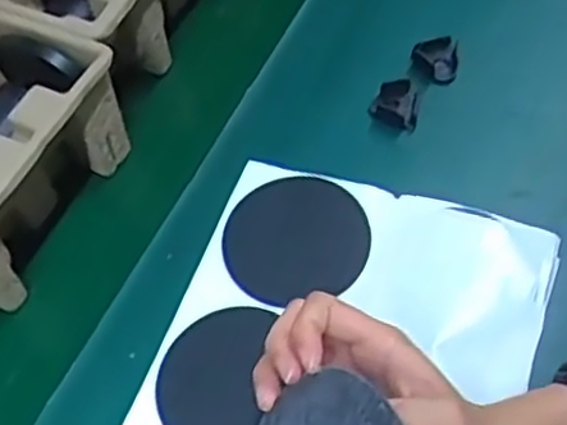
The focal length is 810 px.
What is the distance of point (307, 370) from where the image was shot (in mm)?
388

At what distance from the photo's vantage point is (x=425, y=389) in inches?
15.24

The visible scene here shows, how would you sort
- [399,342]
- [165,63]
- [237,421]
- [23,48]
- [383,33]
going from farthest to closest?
[383,33]
[165,63]
[23,48]
[237,421]
[399,342]

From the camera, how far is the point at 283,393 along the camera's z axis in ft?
1.305

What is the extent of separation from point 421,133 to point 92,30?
0.825 feet

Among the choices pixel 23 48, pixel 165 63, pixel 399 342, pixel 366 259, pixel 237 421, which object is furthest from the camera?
pixel 165 63

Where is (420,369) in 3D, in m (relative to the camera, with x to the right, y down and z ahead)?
(0.066, 0.076, 0.392)

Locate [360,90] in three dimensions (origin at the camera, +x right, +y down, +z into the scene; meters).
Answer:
(0.086, -0.137, 0.908)

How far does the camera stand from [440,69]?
64.5cm

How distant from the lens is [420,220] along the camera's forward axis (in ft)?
1.740

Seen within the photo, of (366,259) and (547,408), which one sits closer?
(547,408)

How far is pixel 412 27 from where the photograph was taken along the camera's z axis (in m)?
0.882

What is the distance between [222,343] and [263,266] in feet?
0.188

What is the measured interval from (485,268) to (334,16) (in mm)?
379

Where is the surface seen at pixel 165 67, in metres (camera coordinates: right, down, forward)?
(-0.099, -0.122, 0.686)

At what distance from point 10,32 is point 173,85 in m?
0.151

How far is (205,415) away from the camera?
1.551ft

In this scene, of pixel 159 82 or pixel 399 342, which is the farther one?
pixel 159 82

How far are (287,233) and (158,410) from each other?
135 millimetres

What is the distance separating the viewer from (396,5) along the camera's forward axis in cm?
85.3

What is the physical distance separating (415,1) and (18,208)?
47.9 cm

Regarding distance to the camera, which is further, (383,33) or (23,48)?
(383,33)

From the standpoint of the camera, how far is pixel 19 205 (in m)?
0.589
